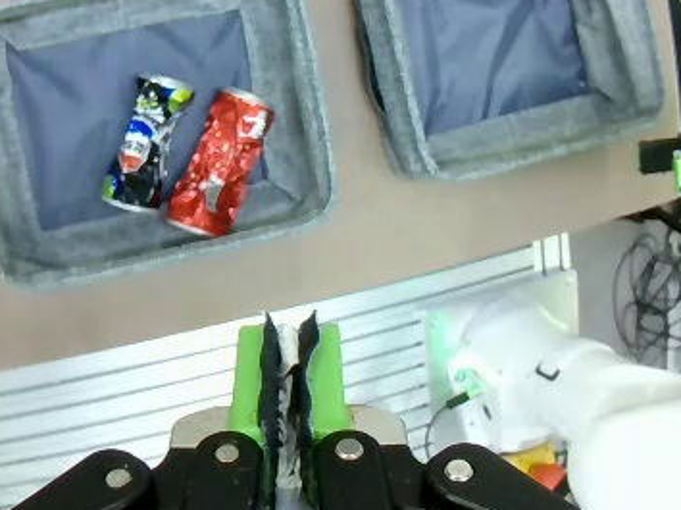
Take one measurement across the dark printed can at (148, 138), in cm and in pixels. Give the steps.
Physical span ≈ 11.0 cm
Endpoints: (128, 208), (167, 77)
Span in the image = √((167 - 128)² + (208 - 77)²) = 137 px
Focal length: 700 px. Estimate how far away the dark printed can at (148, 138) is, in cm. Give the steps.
Distance = focal length × physical span / span in the image = 700 × 11.0 / 137 = 56.2 cm
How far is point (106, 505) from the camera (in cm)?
9.5
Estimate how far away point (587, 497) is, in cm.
51.4
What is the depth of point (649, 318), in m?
1.86
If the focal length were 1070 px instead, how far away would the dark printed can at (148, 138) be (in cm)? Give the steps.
Distance = focal length × physical span / span in the image = 1070 × 11.0 / 137 = 85.9 cm
